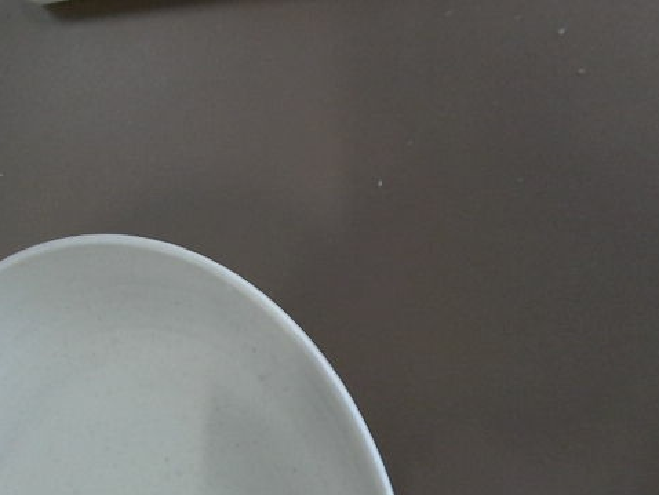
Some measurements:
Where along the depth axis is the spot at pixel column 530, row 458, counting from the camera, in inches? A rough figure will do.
8

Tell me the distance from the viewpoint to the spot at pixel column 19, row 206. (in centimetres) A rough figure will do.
34

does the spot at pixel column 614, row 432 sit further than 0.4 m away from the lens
No

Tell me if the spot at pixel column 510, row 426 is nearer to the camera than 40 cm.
Yes

